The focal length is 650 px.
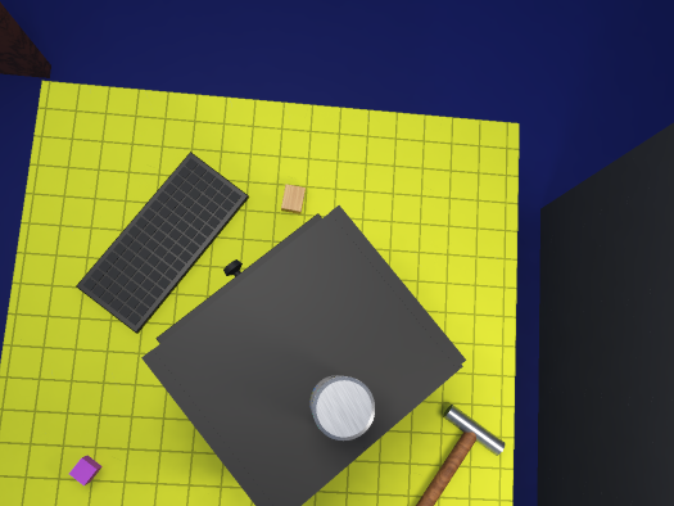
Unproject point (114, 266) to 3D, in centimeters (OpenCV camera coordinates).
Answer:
(-37.5, 2.3, 110.4)

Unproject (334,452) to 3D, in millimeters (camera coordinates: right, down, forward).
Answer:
(-3, 242, 784)

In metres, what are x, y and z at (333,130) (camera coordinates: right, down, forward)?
(-0.007, -0.223, 1.186)

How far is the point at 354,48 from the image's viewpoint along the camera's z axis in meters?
1.884

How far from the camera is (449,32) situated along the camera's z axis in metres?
1.911

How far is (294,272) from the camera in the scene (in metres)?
0.819

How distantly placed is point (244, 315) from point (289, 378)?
0.095 metres

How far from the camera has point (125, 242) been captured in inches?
43.69

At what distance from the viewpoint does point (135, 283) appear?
1.102 m

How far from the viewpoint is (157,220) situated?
1.120 metres

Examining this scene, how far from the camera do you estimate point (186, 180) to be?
3.734ft

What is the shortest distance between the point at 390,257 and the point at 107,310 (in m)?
0.492

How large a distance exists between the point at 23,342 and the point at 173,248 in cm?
29.0

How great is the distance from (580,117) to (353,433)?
1521 mm

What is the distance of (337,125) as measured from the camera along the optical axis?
1188mm

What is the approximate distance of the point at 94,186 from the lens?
114.0 cm
